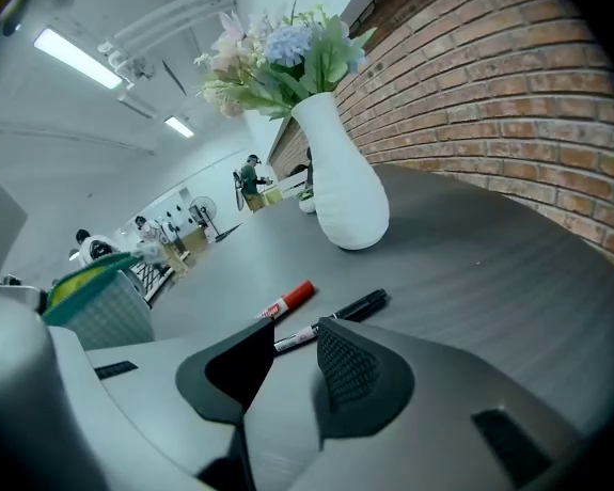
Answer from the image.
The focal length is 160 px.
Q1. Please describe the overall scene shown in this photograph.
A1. The photograph shows a dark tabletop viewed from just behind a pair of black gripper fingers, with two markers and a white vase of flowers on the table. A brick wall runs along the right side, and a teal and white basket is visible on the left. In the background, people and a standing fan can be seen in a bright room with ceiling lights.

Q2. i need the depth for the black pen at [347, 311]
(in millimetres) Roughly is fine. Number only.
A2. 137

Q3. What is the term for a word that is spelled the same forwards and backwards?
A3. Such a word is called a palindrome.

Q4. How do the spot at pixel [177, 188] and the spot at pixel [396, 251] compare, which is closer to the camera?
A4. spot at pixel [396, 251]

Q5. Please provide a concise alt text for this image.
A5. A robotic gripper faces two markers and a white flower vase on a dark table beside a brick wall.

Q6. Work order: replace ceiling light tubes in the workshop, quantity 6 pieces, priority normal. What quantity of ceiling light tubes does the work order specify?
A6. 6 pieces

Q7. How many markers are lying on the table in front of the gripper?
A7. There are two markers lying on the table.

